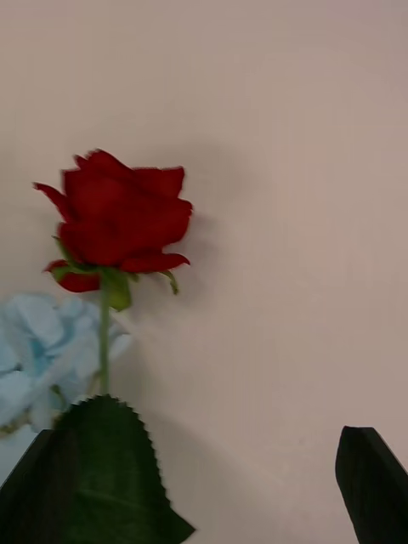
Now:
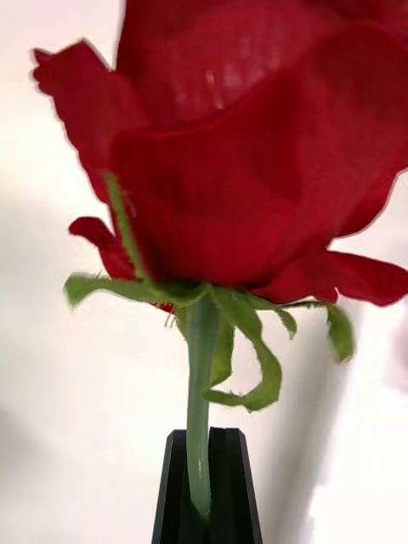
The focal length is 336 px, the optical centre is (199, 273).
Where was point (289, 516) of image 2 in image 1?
out of view
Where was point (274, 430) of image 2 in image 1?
out of view
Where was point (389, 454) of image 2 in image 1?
out of view
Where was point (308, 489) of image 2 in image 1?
out of view
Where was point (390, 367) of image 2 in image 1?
out of view
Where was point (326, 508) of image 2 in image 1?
out of view
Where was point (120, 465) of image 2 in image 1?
out of view
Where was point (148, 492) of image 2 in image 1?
out of view
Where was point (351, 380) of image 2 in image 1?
out of view
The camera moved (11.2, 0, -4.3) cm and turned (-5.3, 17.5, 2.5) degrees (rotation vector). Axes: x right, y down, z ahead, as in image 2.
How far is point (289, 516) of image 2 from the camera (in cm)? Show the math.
In image 1: out of view, so can't triangulate
Depth by eye ≈ 29.6 cm
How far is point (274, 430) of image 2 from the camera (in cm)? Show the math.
In image 1: out of view, so can't triangulate
Depth by eye ≈ 28.6 cm
